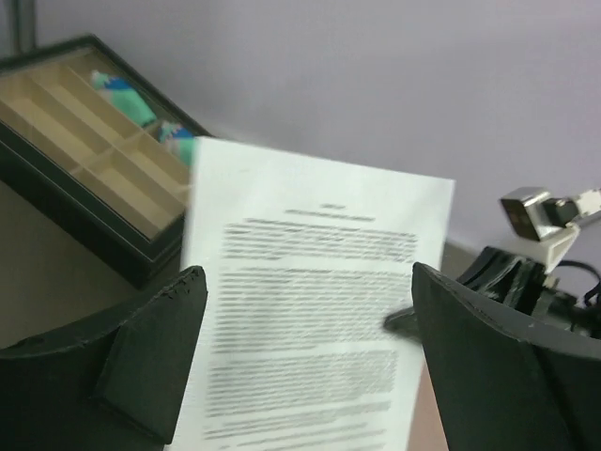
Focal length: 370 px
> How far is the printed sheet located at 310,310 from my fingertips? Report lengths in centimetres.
Estimated at 13.6 cm.
